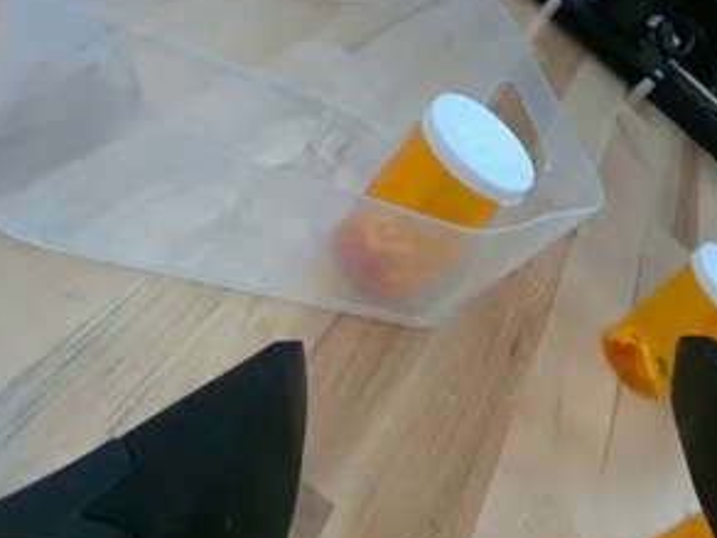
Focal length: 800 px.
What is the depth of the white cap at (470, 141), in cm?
27.1
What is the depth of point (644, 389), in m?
0.37
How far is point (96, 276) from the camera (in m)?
0.23
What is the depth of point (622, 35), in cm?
69.6
